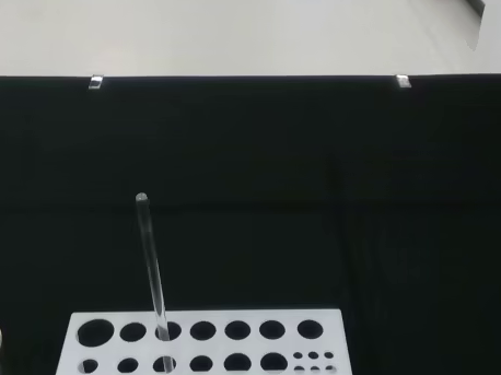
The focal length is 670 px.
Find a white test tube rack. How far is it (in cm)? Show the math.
Pixel: (201, 347)
Opposite edges: (62, 348), (347, 348)
Apparent span = 347 - 62 = 285 px
Real span ~ 22.6 cm
Distance from the camera = focal length * real span / apparent span = 670 * 22.6 / 285 = 53.1 cm
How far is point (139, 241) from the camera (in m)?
0.762
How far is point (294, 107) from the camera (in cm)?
101.9
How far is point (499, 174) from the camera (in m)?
0.894
